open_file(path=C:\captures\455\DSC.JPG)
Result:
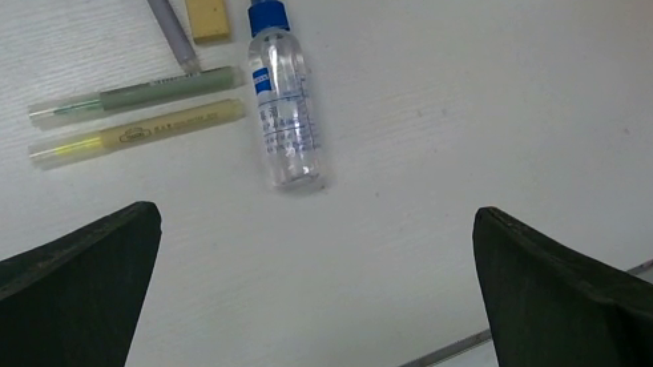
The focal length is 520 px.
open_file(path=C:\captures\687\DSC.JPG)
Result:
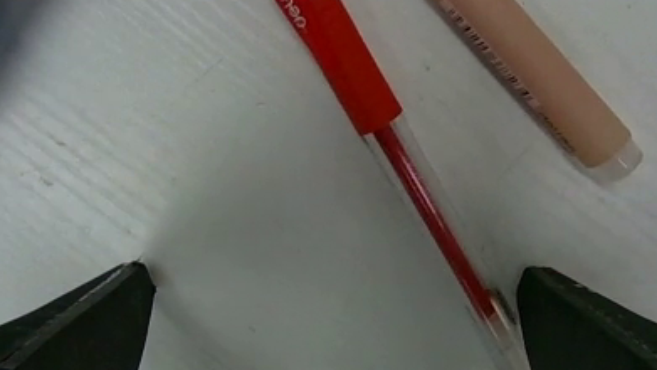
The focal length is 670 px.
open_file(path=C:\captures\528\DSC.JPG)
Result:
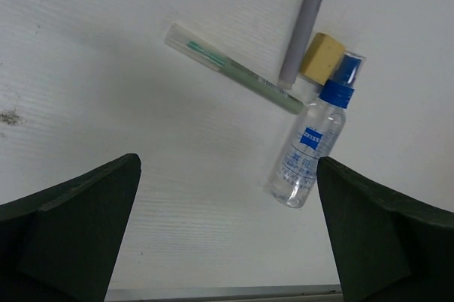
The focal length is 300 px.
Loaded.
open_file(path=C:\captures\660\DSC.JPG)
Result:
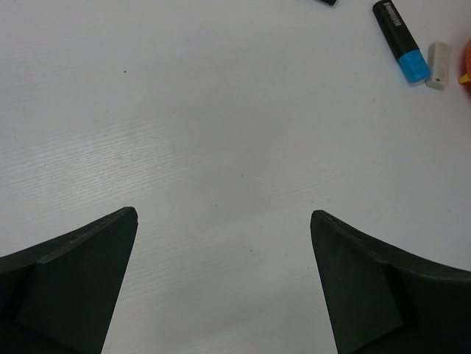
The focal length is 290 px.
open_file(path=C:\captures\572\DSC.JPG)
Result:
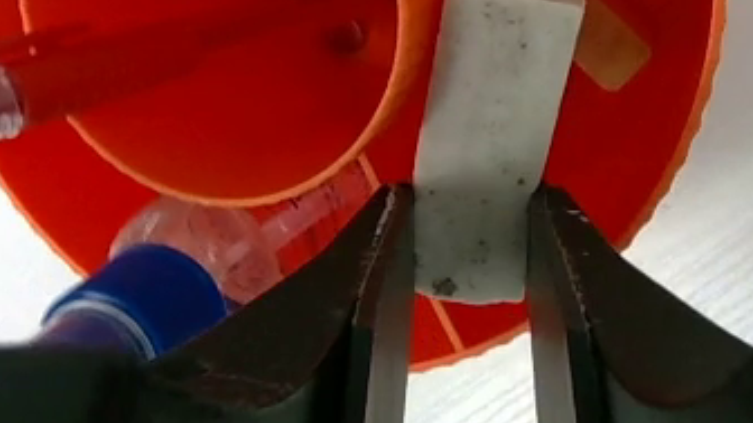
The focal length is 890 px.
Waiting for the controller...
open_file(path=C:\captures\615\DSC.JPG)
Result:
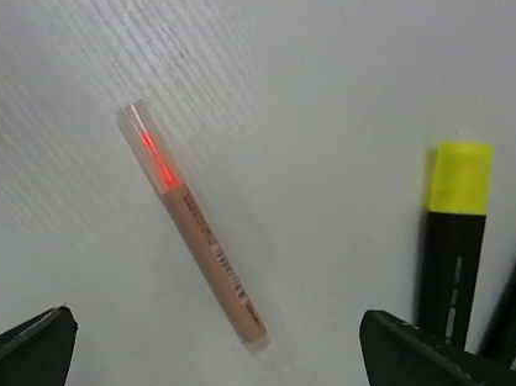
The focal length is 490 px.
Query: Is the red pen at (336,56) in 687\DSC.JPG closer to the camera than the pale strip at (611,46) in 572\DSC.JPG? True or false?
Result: True.
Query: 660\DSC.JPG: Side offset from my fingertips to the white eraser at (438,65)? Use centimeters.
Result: 24.4 cm right.
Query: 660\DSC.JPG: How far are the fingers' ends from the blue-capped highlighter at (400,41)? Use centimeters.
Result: 31.9 cm.
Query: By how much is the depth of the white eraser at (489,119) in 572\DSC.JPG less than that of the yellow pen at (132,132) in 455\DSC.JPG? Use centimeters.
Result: 15.5 cm.
